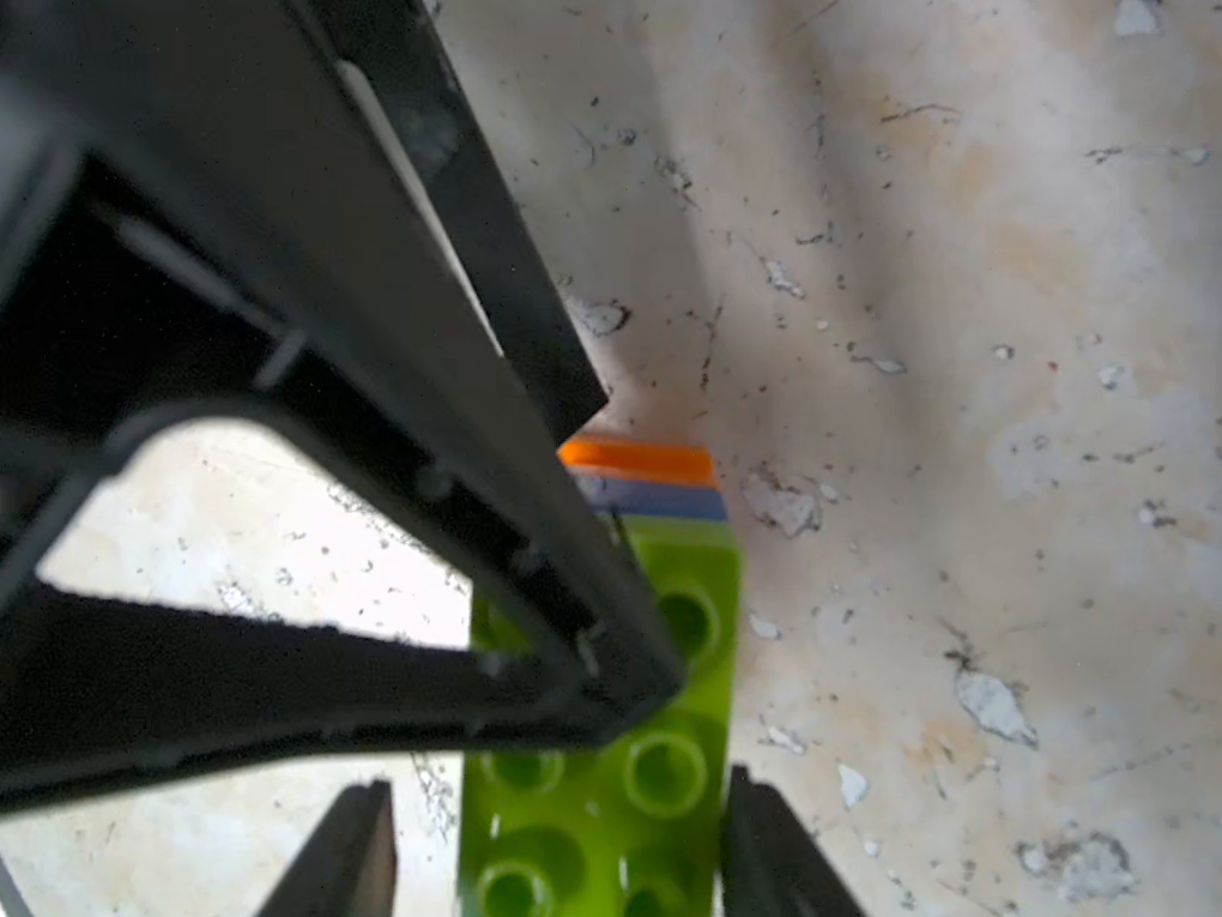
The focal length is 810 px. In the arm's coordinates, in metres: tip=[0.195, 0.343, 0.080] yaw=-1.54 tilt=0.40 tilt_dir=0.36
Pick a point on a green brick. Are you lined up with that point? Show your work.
Green brick: at (590, 892)
Where the gripper would land: (528, 833)
Error right in the picture ≈ 0.007 m
Error up in the picture ≈ -0.003 m
Picture right, in the arm's axes = (cos(yaw), sin(yaw)) = (cos(-1.54), sin(-1.54)) = (0.031, -1.000)
Picture up, in the arm's axes = (-sin(yaw), cos(yaw)) = (1.000, 0.031)
Move = error right × picture right + error up × picture up = 0.007 × (0.031, -1.000) + (-0.003) × (1.000, 0.031) = (-0.003, -0.007) m
Goal = tip + move = (0.195, 0.343) + (-0.003, -0.007) = (0.192, 0.336) m
Length of the move = √((-0.003)² + (-0.007)²) = 0.008 m
Lined up (within 0.02 m)? 0.008 < 0.02, so yes
